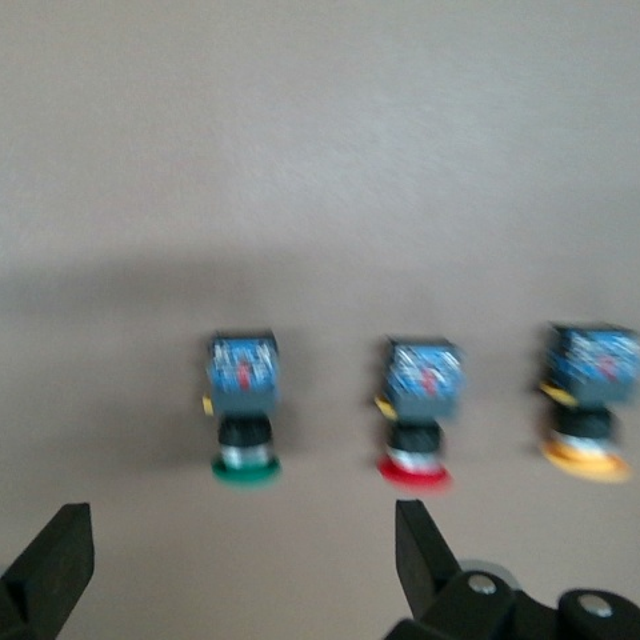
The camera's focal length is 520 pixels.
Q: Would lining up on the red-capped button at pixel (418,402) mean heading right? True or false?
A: True
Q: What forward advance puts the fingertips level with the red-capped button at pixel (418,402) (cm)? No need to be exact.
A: 10 centimeters
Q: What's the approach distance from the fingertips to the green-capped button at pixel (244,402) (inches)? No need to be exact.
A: 4 inches
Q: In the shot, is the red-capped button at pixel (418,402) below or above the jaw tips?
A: Above
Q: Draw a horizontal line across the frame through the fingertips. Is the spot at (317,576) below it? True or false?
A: True
